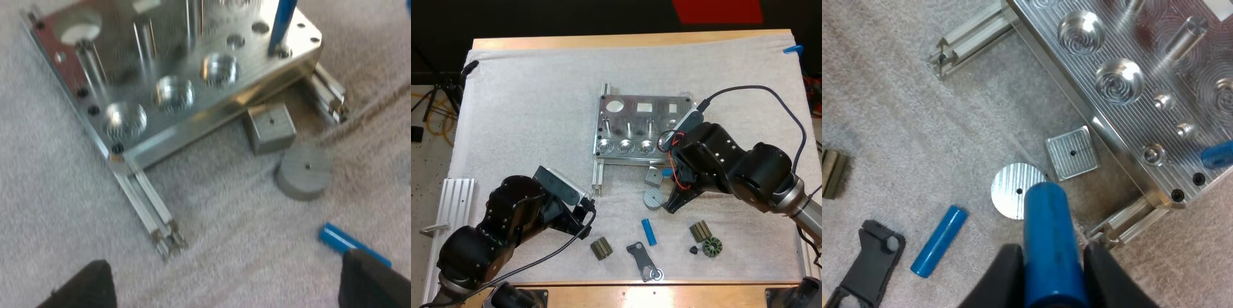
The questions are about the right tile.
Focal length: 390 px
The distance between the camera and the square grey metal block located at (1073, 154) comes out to 34.3 cm.
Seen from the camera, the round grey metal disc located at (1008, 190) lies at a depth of 33.7 cm.
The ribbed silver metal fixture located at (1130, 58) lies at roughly 32.8 cm from the camera.
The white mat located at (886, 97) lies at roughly 37.3 cm from the camera.
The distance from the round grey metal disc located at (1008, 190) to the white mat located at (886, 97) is 15.0 cm.
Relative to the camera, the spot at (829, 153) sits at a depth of 33.3 cm.
